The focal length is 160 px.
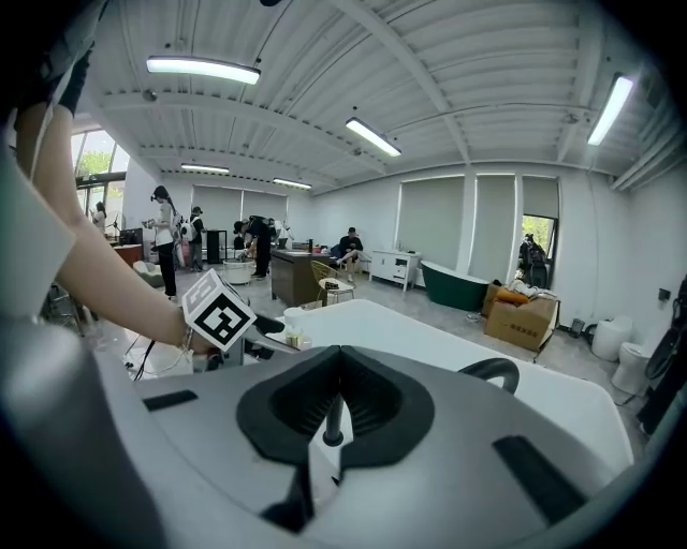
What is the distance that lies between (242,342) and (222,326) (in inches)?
1.59

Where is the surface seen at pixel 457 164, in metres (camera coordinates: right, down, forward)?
(2.302, -2.116, 2.535)

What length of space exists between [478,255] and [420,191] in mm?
1853

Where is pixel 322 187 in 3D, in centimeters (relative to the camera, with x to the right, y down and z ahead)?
(-68.1, -262.7, 483.6)

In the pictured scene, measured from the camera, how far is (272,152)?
9.937ft

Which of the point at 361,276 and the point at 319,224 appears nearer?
the point at 361,276

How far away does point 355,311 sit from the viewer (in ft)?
3.208

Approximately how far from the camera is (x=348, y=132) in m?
2.290

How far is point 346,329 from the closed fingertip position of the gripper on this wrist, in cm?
79.0

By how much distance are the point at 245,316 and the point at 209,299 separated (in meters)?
0.048

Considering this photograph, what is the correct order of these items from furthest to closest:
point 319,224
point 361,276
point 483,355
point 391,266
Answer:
point 319,224, point 361,276, point 391,266, point 483,355

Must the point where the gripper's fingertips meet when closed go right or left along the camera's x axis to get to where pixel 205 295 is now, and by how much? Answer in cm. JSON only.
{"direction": "left", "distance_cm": 15.9}

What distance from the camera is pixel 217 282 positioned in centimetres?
16.9

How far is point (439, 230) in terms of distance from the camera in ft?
10.032

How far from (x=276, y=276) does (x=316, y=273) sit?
66.4 centimetres

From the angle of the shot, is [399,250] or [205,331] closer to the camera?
[205,331]

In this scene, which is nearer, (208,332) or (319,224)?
(208,332)

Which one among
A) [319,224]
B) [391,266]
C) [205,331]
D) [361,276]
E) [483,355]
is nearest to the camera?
[205,331]

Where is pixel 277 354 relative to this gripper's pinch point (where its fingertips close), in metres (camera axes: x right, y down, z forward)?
(-0.097, 0.081, 0.120)

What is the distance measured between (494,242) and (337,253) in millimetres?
3425

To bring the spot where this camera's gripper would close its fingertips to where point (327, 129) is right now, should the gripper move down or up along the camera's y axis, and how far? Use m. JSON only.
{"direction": "up", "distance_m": 2.411}

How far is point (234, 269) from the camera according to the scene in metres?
2.788

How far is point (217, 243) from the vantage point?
4.071 m

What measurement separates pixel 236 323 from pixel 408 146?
140.46 inches

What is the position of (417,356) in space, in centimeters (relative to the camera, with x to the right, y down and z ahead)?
(30.6, 36.6, 59.5)

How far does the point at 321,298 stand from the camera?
193.0 centimetres

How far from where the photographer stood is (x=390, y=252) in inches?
132.89
